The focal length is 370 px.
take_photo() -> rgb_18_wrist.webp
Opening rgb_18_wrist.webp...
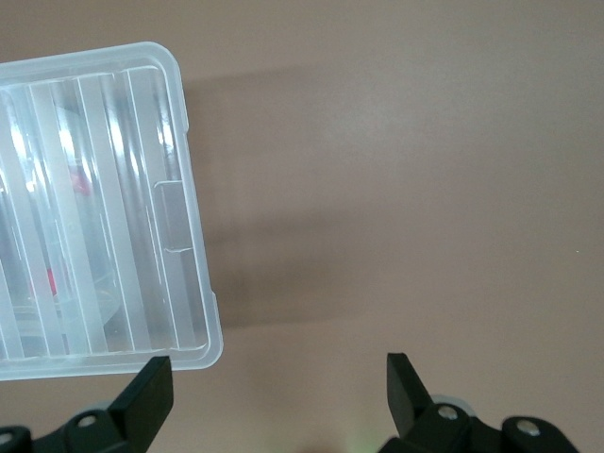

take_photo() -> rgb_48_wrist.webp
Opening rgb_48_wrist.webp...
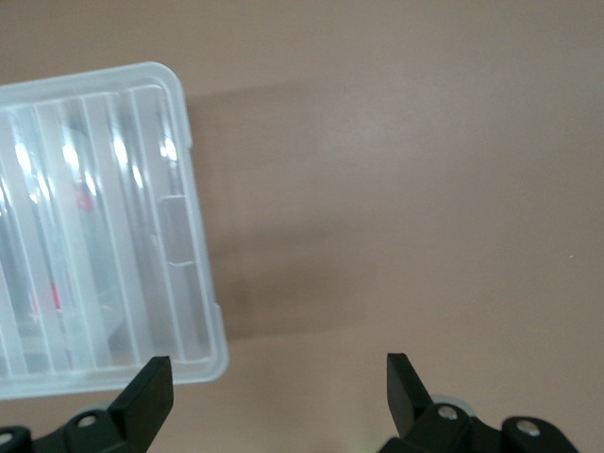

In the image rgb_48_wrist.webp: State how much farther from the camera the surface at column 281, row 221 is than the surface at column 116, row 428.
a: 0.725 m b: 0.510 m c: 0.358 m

b

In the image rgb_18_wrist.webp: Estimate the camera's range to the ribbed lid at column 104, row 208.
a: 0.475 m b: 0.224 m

a

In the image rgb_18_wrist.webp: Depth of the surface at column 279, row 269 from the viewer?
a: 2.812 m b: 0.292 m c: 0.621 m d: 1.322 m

c

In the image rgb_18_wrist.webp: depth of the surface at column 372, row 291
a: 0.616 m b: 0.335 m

a

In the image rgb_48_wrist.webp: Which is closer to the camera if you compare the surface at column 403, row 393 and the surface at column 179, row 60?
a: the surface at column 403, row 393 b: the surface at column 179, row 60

a

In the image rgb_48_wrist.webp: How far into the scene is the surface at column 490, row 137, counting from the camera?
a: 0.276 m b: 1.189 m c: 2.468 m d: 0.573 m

d

